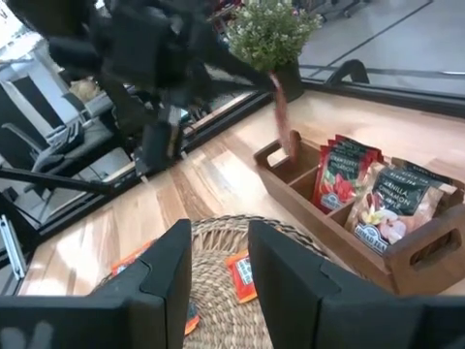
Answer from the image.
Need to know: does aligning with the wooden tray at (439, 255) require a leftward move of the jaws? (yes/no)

No

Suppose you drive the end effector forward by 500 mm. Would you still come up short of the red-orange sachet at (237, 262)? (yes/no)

No

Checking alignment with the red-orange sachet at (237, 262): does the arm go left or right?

right

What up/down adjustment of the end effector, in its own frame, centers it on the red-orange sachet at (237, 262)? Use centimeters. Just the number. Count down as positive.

16.1

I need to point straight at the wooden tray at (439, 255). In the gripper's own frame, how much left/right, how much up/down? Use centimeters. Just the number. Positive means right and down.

16.4, 7.3

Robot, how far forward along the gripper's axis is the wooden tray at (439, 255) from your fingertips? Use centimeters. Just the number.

9.0

